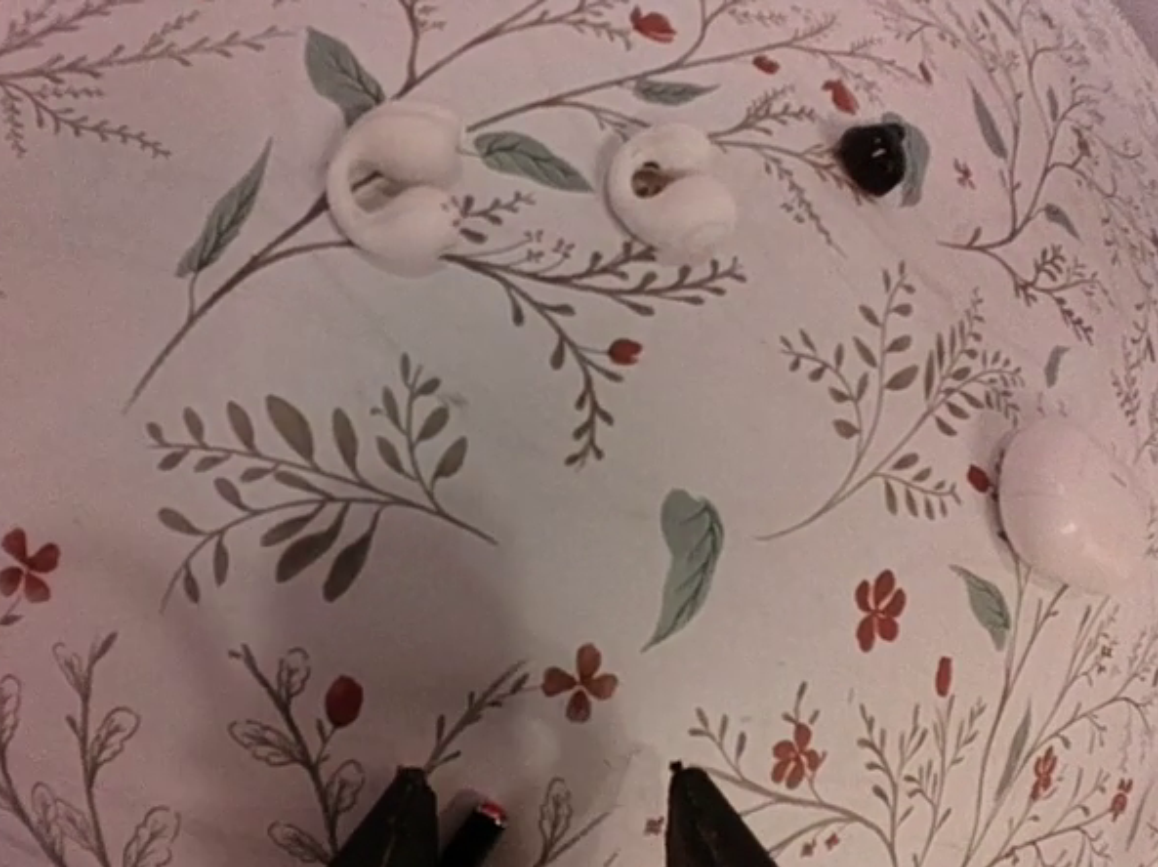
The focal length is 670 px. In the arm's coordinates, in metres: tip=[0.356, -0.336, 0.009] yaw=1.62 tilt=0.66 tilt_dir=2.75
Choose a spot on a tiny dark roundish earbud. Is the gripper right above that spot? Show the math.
Tiny dark roundish earbud: pixel (871, 151)
Where the gripper would land: (536, 780)
Gap right in the image ≈ 0.078 m
Gap up in the image ≈ 0.129 m
Image right, in the arm's axes = (cos(yaw), sin(yaw)) = (cos(1.62), sin(1.62)) = (-0.049, 0.999)
Image up, in the arm's axes = (-sin(yaw), cos(yaw)) = (-0.999, -0.049)
Move = gap right * image right + gap up * image up = 0.078 * (-0.049, 0.999) + 0.129 * (-0.999, -0.049) = (-0.133, 0.072) m
Goal = tip + move = (0.356, -0.336) + (-0.133, 0.072) = (0.223, -0.264) m
Length of the move = sqrt((-0.133)^2 + 0.072^2) = 0.151 m
Lined up (within 0.02 m)? 0.151 >= 0.02, so no
